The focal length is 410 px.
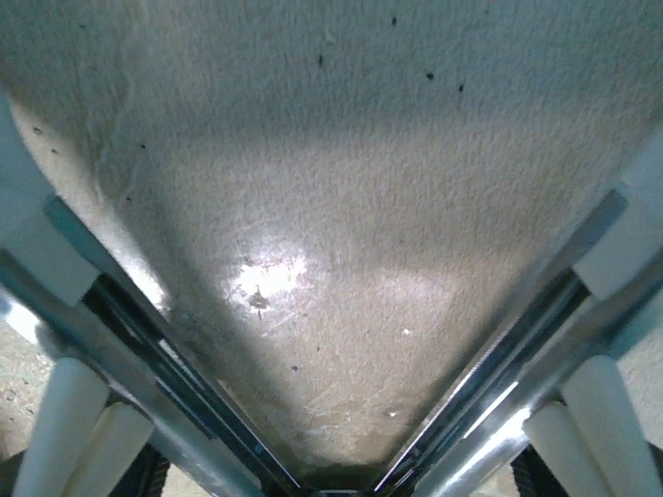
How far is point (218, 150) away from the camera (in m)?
0.065

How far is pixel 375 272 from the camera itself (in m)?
0.078

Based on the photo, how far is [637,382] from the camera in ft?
0.311

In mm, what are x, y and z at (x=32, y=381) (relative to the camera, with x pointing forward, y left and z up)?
(97, 72, -33)

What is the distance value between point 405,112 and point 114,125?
4.5 centimetres

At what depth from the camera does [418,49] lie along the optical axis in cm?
5.6

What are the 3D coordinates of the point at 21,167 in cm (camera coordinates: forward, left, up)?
(6.2, 4.8, 1.2)

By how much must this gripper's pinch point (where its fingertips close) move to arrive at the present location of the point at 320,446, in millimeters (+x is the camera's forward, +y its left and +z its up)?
(15, 5, -23)

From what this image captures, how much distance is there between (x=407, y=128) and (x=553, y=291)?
0.042 metres

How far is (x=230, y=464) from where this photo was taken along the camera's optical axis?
88 millimetres

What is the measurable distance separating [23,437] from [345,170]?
11.7 cm

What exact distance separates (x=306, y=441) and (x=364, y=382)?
0.096ft

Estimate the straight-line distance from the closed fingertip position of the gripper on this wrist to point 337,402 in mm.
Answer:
7

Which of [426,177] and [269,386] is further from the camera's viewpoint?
[269,386]

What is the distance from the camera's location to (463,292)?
8.0 cm

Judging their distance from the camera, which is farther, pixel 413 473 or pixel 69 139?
pixel 413 473

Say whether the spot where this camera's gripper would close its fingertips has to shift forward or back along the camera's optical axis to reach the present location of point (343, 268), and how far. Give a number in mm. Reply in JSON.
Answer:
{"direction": "back", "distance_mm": 18}

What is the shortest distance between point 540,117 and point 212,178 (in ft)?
0.172

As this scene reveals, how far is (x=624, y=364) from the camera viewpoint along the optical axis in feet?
0.300

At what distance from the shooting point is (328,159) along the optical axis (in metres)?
0.065

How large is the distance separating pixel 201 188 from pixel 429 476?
3.41 inches

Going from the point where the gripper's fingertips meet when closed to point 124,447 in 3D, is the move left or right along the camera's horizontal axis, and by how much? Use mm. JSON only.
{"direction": "left", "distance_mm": 38}

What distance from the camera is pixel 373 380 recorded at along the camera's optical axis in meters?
0.095

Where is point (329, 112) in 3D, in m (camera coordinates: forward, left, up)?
(0.061, 0.000, 0.020)
